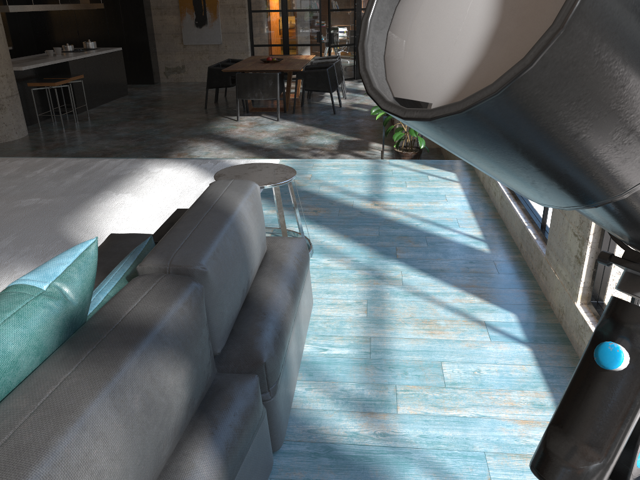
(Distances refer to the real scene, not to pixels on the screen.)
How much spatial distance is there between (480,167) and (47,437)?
3.04 feet

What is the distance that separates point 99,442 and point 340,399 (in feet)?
3.81

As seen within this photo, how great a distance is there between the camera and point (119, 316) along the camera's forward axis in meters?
1.28

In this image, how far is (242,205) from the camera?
201 centimetres

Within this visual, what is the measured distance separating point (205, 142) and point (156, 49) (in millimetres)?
6764

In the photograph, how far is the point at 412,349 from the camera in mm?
2319

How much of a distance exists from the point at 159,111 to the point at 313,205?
6907 mm

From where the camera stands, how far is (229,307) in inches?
66.7

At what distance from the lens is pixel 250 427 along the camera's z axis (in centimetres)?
149

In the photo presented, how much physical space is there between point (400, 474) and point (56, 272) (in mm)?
1161

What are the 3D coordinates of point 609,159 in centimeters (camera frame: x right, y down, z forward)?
(14, -4, 26)

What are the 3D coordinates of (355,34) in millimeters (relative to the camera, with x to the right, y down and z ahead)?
(832, -4769, 12836)

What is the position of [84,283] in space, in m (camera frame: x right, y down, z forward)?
(-0.54, 0.10, 1.27)

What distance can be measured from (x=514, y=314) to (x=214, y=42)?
12.0 meters

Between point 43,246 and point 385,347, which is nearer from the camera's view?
point 385,347

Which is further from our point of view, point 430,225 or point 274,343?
point 430,225

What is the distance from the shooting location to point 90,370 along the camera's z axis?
1100 millimetres

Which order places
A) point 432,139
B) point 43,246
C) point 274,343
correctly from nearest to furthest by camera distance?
point 432,139 → point 274,343 → point 43,246

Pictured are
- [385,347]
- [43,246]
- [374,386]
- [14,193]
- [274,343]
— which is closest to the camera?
[274,343]

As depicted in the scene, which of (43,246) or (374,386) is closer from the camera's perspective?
(374,386)

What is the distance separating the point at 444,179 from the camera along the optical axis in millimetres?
4457

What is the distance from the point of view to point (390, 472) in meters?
1.72

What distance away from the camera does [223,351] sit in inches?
67.4
